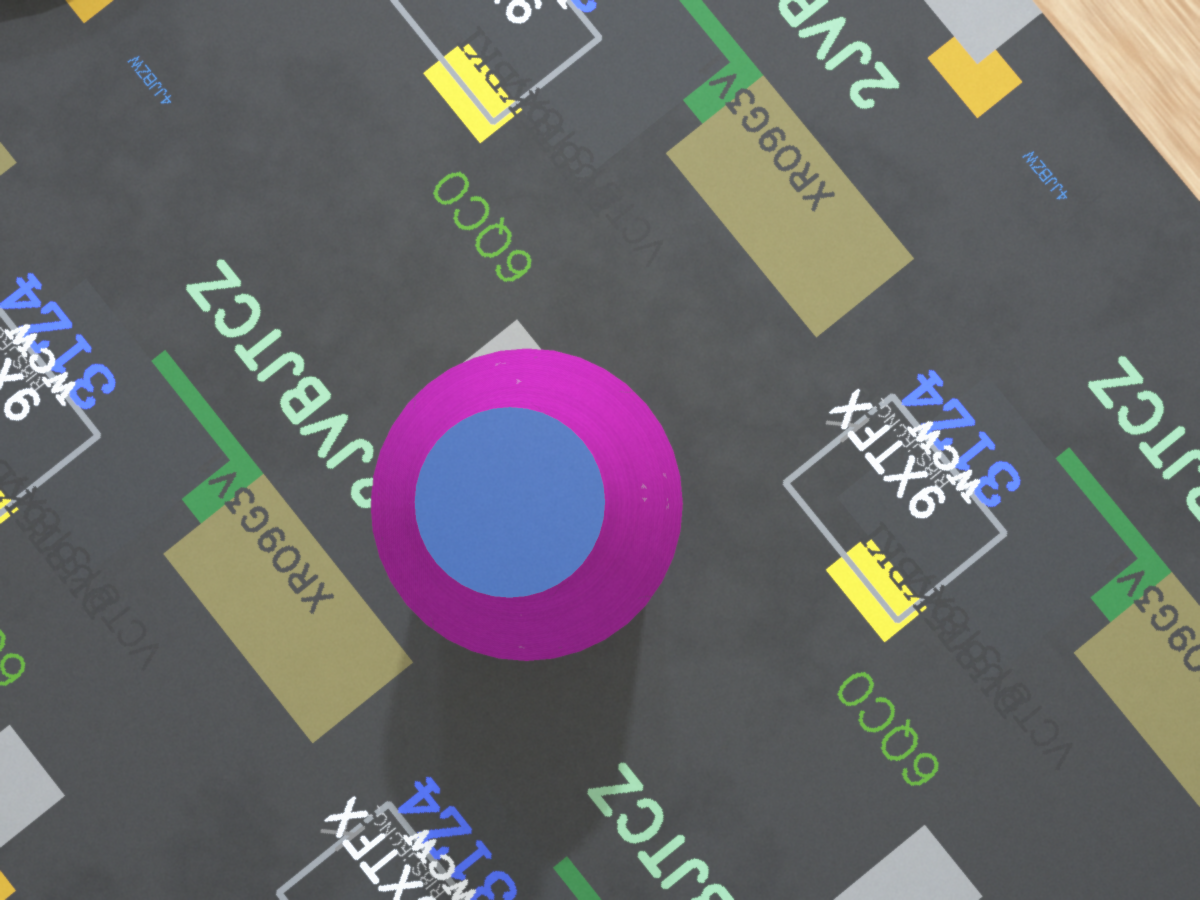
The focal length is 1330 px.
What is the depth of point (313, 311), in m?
0.369
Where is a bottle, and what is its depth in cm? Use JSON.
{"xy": [526, 504], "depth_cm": 21.0}
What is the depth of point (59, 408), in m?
0.368
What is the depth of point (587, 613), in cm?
24.5
